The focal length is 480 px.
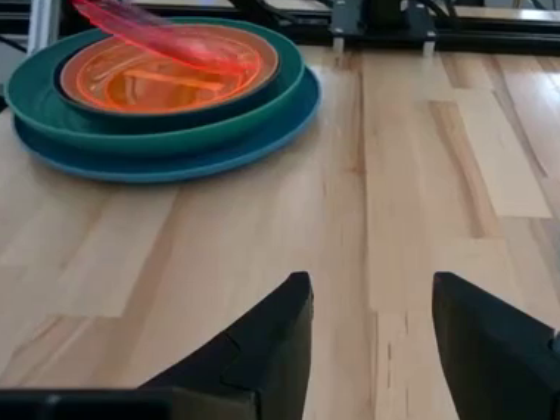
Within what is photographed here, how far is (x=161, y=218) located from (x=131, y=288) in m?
0.063

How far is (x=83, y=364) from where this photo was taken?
0.257 m

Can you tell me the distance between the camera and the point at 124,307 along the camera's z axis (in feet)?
0.933

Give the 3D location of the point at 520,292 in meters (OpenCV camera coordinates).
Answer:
(0.146, 0.050, 0.275)

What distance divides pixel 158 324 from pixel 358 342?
111 millimetres

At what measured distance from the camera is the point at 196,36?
0.485 m

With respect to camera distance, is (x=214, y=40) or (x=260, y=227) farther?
(x=214, y=40)

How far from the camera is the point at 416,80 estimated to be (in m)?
0.501

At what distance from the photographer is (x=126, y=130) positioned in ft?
1.221

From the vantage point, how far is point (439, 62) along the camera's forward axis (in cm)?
53.4

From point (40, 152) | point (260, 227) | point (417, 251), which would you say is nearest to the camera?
point (417, 251)

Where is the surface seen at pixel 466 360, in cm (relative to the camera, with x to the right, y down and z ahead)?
(3.4, 2.7, 8.3)

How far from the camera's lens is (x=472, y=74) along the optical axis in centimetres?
51.2

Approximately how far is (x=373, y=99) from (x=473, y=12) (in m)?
0.287

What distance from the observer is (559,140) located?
404mm

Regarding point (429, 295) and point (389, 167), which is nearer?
point (429, 295)

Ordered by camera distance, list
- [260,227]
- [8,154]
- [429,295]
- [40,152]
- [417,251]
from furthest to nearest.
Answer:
[8,154], [40,152], [260,227], [417,251], [429,295]

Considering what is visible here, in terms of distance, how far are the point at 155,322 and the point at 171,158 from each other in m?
0.134

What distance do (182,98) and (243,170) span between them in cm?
9.1

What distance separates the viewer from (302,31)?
1.876ft

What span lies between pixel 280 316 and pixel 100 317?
22.6cm

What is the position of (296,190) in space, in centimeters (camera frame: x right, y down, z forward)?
(1.4, -1.5, 36.2)

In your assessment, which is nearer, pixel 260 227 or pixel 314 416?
pixel 314 416
